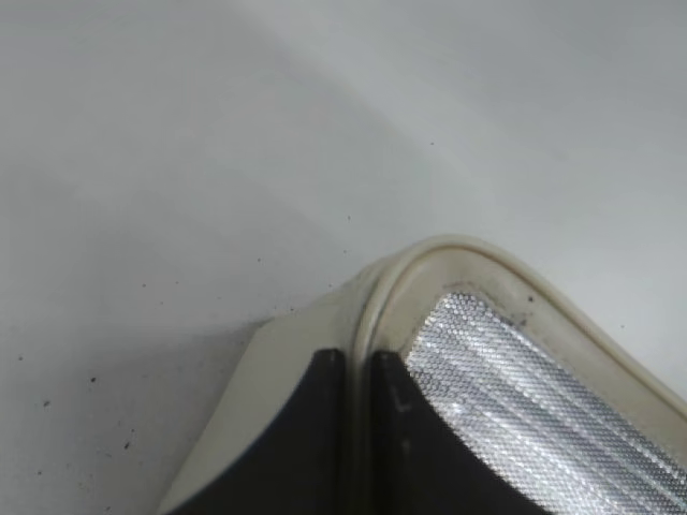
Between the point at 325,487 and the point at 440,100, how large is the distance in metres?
0.308

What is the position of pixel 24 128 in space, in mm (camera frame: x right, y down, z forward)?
(-151, -53, 252)

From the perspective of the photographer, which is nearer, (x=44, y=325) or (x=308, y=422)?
(x=308, y=422)

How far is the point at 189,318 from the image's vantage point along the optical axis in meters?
0.253

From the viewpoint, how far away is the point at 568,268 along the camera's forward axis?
1.119 ft

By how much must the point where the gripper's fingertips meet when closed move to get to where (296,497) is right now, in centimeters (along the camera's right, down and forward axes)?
(-0.8, -0.4, -5.5)

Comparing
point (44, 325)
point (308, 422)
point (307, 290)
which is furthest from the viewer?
point (307, 290)

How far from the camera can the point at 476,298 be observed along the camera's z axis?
0.206m

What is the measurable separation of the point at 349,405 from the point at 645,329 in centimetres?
31.3

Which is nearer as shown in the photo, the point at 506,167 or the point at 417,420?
the point at 417,420

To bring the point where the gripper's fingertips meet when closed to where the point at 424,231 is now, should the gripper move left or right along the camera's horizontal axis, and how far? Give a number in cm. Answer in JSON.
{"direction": "right", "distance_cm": 4.5}

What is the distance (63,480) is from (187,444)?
4.9 cm

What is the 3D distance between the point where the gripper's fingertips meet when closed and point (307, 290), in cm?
15.9

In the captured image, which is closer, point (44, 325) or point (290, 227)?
point (44, 325)

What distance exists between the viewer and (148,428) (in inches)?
9.23

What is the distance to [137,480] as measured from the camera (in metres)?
0.228

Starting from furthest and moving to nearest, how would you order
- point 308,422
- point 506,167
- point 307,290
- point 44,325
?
1. point 506,167
2. point 307,290
3. point 44,325
4. point 308,422

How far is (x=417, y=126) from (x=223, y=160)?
0.408 ft

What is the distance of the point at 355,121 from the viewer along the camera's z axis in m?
0.317

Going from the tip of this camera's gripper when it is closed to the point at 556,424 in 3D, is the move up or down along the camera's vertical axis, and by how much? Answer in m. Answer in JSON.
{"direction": "down", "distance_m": 0.041}

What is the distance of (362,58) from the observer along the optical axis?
0.331 meters

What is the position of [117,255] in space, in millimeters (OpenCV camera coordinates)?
(-106, 7, 250)

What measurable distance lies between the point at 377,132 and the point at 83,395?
20.8 centimetres

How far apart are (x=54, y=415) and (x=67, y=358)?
0.024 metres

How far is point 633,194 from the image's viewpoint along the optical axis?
0.381m

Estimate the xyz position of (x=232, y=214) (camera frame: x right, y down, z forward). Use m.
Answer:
(-0.058, -0.014, 0.275)

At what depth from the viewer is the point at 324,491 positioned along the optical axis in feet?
0.222
